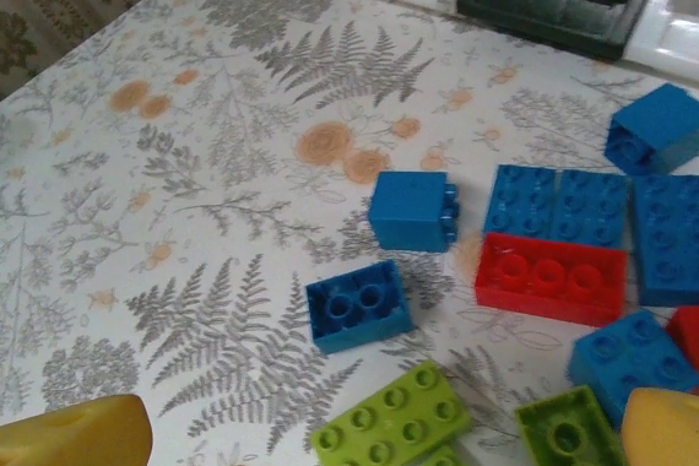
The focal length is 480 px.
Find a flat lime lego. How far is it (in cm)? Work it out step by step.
Location: (390, 429)
Edges: (365, 398), (408, 464)
Size in the image = sqrt((408 - 365)**2 + (464 - 398)**2) = 79 px
Actual size ~ 3.2 cm
Distance from the camera = focal length * actual size / size in the image = 480 * 3.2 / 79 = 19.4 cm
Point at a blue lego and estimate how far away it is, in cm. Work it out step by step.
Location: (359, 304)
Edges: (346, 274), (367, 343)
Size in the image = sqrt((367 - 346)**2 + (343 - 274)**2) = 72 px
Actual size ~ 3.6 cm
Distance from the camera = focal length * actual size / size in the image = 480 * 3.6 / 72 = 24.0 cm
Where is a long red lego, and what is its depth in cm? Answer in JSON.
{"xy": [552, 277], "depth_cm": 22.2}
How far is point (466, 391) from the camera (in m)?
0.22
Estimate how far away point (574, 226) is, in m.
0.23
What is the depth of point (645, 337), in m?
0.17
